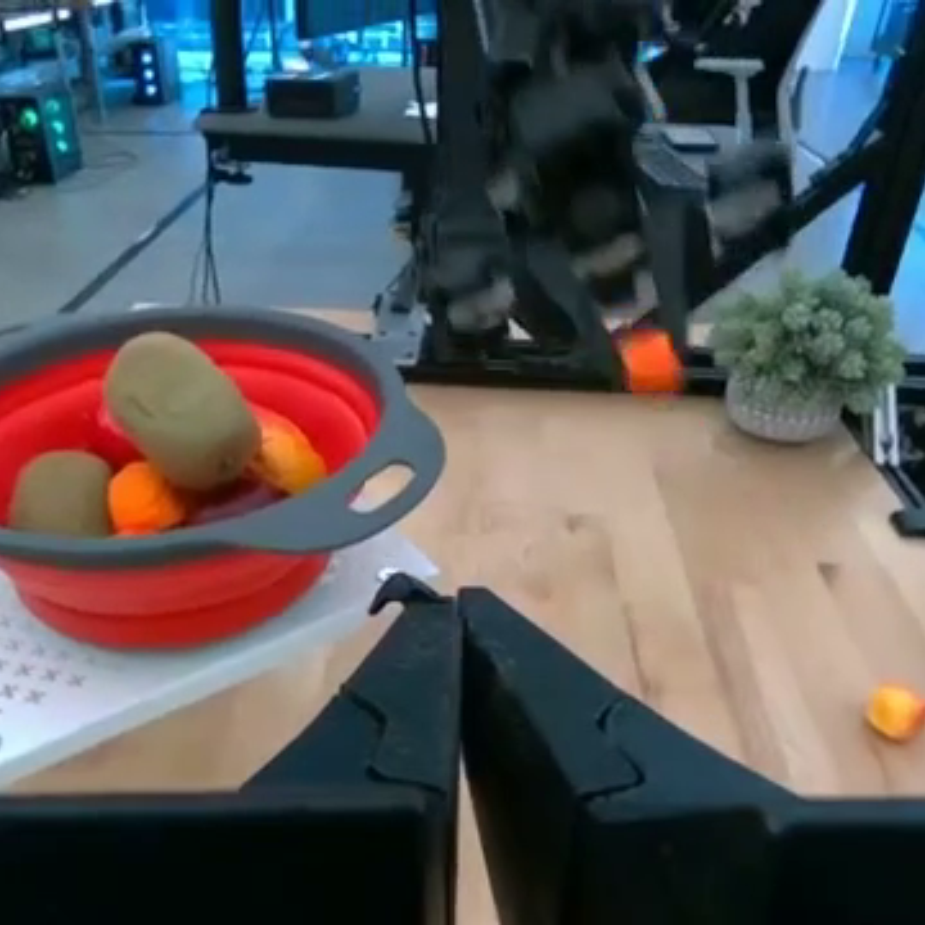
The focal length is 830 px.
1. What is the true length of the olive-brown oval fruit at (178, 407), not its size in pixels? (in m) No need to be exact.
roughly 0.07 m
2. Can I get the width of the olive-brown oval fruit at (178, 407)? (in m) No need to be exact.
roughly 0.04 m
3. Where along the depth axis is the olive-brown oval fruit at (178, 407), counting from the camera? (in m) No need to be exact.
roughly 0.31 m
